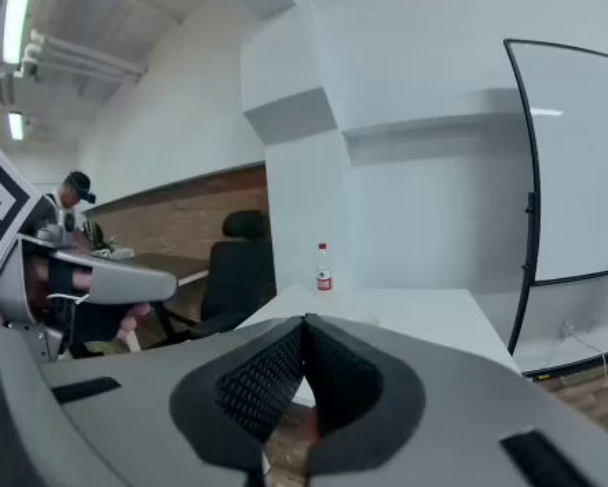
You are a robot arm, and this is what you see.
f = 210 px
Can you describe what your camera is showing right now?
Beyond my gripper's dark, textured fingers is a white table with a red-capped bottle on it, with a black office chair, a person in a dark cap and another gripper-like device to the left, and a whiteboard to the right.
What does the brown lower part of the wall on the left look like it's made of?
It looks like wood, or a wood-effect panel.
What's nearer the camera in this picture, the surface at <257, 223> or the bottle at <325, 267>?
I'd say the bottle at <325, 267>.
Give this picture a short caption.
A gripper faces a bottle on a white table in a white-walled workspace.
